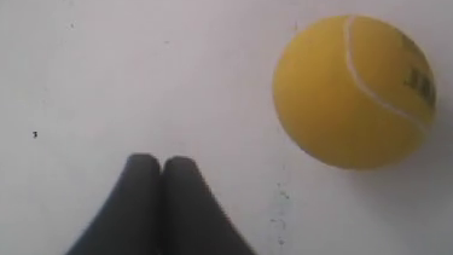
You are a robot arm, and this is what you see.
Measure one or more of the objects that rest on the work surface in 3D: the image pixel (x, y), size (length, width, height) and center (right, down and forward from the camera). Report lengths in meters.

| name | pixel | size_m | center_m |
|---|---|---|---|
| yellow tennis ball | [356, 92] | [0.055, 0.054, 0.062] | [0.049, -0.011, 0.241] |

